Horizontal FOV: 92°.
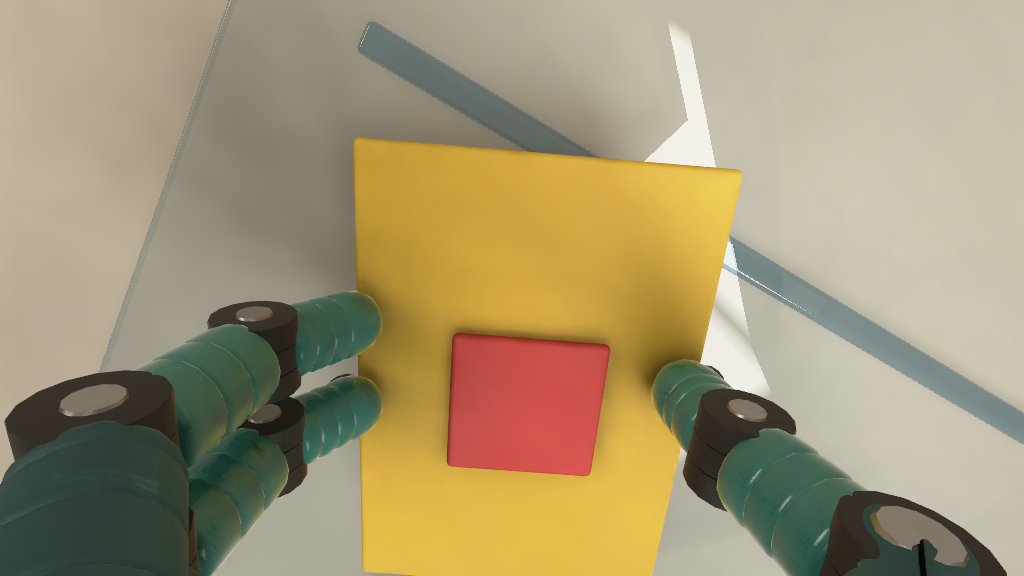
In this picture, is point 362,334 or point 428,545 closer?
point 362,334

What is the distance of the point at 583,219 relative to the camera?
11.9 cm

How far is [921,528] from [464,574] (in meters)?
0.123

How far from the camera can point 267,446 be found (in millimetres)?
100

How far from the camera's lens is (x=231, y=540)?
0.086m

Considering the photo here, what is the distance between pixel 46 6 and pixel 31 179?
0.055 metres

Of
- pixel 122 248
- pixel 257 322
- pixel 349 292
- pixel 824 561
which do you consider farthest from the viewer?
pixel 122 248

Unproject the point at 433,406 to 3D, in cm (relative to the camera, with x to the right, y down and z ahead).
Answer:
(-2.1, 3.2, 13.6)

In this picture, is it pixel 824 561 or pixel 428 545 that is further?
pixel 428 545

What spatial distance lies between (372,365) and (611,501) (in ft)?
0.258

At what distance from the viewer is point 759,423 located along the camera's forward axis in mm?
98

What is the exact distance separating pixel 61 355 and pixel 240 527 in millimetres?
156

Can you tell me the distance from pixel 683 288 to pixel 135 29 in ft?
0.585

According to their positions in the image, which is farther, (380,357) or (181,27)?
(181,27)

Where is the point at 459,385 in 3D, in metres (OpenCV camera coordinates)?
(-0.013, 0.025, 0.129)

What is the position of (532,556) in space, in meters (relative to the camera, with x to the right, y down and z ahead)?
(0.006, 0.082, 0.152)

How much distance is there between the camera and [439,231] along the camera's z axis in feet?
0.393

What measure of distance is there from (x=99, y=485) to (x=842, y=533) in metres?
0.095

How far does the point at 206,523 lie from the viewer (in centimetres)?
8.2

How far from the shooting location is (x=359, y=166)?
0.115 meters

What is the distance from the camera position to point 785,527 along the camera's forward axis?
0.267 feet

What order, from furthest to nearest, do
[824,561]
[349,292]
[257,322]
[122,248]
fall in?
[122,248], [349,292], [257,322], [824,561]

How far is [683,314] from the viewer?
0.126 meters
